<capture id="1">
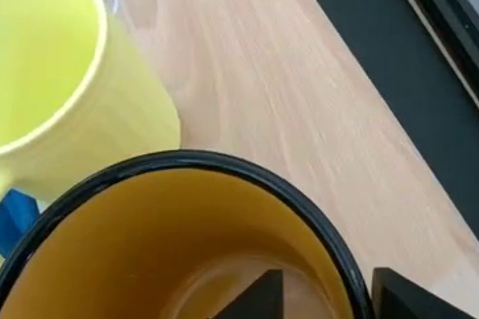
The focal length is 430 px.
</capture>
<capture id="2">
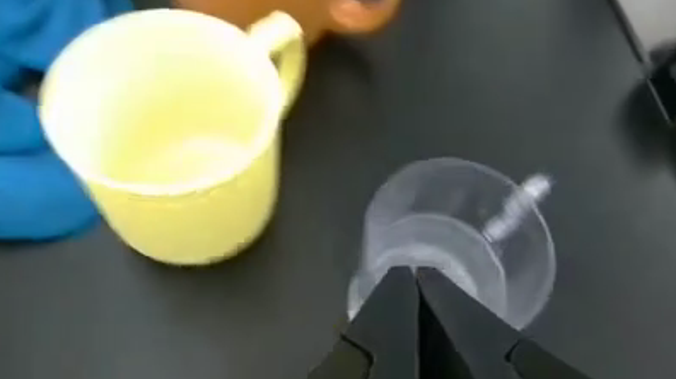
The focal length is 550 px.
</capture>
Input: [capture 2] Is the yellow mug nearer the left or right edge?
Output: Left.
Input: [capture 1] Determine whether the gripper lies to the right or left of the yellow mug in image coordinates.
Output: Right.
